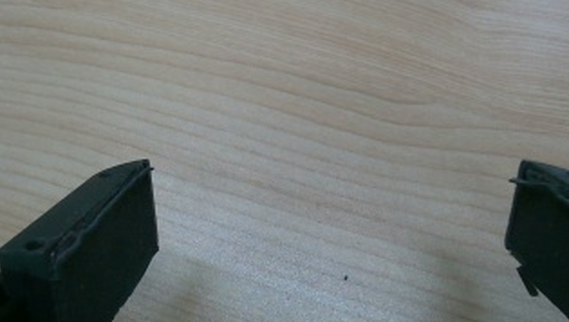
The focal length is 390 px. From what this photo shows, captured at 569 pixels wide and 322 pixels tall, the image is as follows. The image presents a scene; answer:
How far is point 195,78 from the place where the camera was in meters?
0.15

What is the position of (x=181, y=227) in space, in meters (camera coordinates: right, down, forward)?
(-0.031, 0.020, 0.121)

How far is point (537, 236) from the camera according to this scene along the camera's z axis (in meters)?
0.08

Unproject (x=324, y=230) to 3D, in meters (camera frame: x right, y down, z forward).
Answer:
(0.012, 0.021, 0.119)

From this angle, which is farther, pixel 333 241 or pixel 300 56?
pixel 300 56

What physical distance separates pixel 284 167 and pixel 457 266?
60 millimetres

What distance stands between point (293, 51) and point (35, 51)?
0.11 metres

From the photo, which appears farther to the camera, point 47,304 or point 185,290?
point 185,290

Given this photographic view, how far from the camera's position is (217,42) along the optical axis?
161 millimetres

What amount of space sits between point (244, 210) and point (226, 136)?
0.095ft

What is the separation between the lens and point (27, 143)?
13.8cm

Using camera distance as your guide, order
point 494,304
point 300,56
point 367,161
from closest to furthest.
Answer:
point 494,304, point 367,161, point 300,56

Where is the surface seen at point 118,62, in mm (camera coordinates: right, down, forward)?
(-66, -39, 157)

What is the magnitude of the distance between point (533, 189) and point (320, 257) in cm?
5.9

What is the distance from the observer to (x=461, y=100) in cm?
14.2

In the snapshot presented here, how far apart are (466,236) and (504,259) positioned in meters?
0.01

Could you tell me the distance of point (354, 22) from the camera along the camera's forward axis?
16.6cm

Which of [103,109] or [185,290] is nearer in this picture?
[185,290]

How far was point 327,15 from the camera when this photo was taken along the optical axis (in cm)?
16.9

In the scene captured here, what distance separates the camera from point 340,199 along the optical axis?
0.405 ft

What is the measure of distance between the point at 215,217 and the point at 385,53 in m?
0.09

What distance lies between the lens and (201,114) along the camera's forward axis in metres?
0.14

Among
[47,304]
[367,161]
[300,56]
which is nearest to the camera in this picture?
[47,304]
